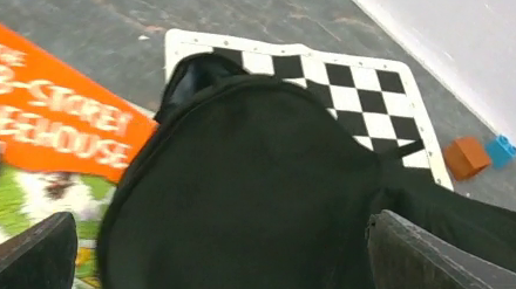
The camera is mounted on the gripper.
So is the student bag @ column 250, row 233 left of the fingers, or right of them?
right
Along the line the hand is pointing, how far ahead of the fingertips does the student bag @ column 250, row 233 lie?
123 millimetres
